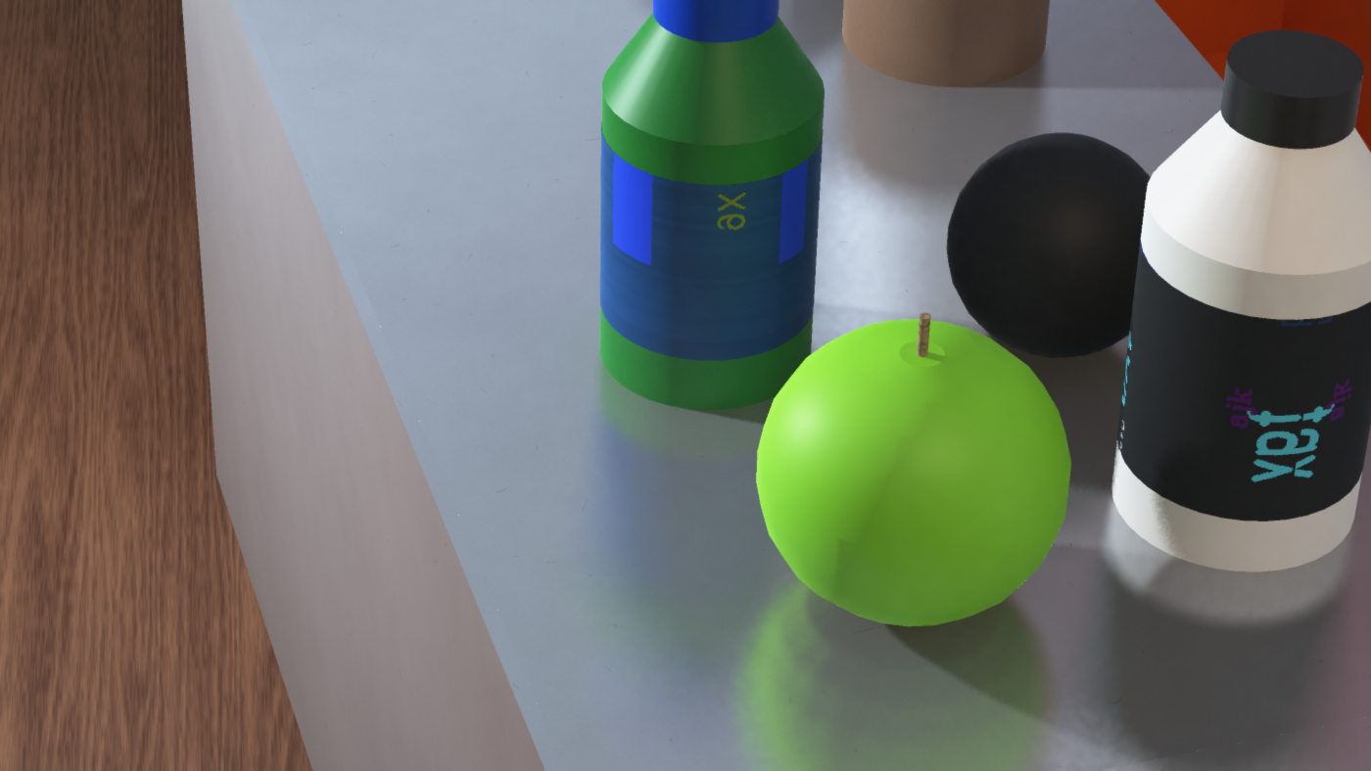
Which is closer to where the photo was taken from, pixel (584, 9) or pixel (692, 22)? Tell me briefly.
Pixel (692, 22), it seems.

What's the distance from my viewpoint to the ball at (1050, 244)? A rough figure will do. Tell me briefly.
827 mm or so.

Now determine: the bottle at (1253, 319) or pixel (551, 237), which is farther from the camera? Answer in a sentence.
It's pixel (551, 237).

